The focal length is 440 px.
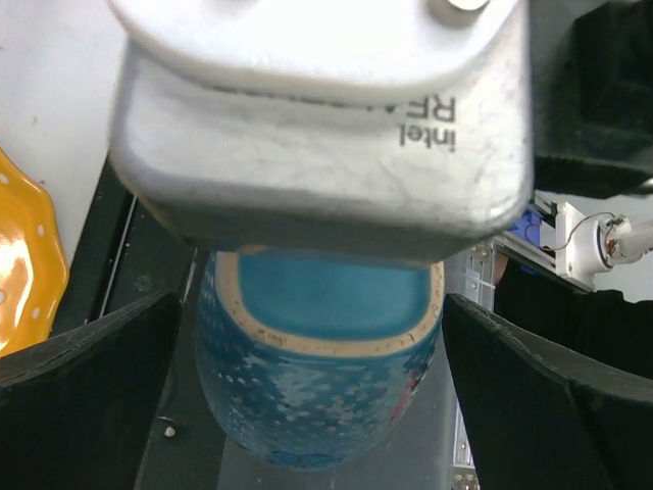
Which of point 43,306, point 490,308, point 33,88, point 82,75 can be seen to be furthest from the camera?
point 490,308

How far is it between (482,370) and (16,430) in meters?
0.099

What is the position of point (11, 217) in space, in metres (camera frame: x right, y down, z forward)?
(-0.203, -0.017, 0.282)

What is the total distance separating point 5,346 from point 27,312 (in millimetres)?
23

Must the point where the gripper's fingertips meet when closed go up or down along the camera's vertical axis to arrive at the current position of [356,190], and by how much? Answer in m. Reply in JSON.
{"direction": "up", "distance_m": 0.024}

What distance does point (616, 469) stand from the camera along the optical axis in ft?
0.198

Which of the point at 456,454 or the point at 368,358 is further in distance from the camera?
the point at 456,454

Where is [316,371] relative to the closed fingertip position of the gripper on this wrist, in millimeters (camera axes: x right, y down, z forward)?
(4, 7, -57)

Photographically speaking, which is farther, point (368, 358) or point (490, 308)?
point (490, 308)

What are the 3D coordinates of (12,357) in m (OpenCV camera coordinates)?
(-0.063, 0.023, 0.088)

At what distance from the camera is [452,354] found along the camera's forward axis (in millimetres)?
137

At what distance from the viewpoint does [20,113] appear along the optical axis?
0.342m

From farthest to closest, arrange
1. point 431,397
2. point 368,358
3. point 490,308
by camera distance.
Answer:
point 490,308 > point 431,397 > point 368,358

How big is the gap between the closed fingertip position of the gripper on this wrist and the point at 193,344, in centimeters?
28.9

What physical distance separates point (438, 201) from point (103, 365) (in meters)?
0.090

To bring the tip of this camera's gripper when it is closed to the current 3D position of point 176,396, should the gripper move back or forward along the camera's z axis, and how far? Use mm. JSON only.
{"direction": "forward", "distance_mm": 238}

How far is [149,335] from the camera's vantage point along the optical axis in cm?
12.4

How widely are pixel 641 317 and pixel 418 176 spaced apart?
106.9 centimetres

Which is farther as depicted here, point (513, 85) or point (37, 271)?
point (37, 271)

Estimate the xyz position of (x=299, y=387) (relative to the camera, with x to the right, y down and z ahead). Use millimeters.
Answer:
(-6, 31, 96)

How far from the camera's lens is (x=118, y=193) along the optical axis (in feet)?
1.260

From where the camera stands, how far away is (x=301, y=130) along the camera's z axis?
0.129 ft

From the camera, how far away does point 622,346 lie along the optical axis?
87.2cm

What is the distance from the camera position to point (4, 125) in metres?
0.334

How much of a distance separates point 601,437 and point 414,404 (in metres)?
0.574

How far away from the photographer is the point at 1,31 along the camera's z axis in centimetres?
34.1

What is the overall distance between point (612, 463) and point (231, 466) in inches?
16.37
